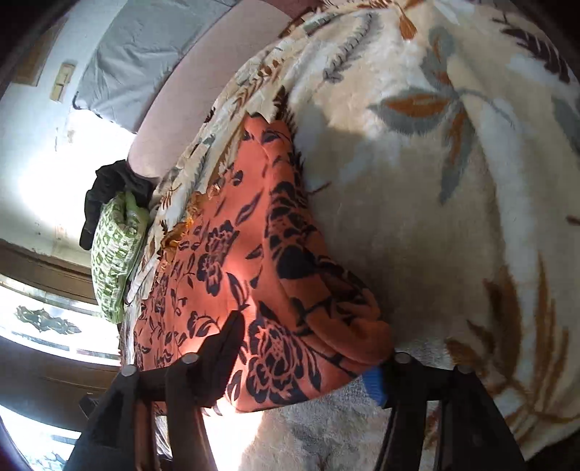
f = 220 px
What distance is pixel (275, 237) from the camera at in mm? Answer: About 111 mm
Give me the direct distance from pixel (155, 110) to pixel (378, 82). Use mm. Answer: About 619 mm
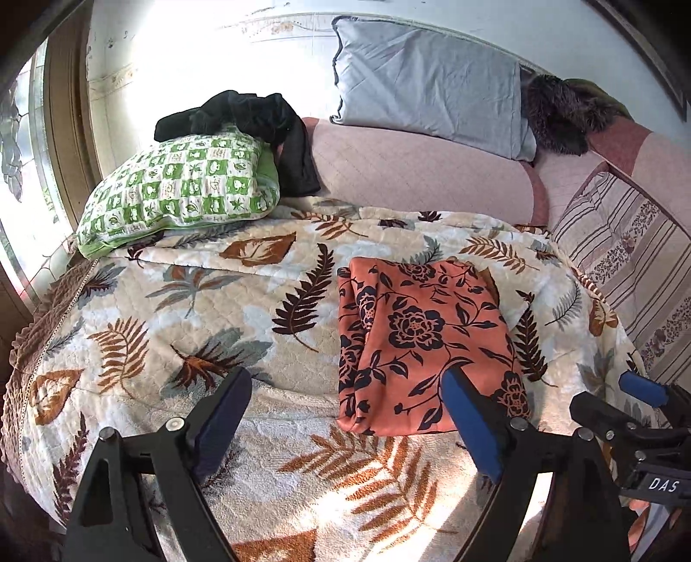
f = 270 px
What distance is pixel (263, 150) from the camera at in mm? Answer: About 574 mm
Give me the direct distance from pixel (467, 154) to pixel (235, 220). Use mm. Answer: About 614 mm
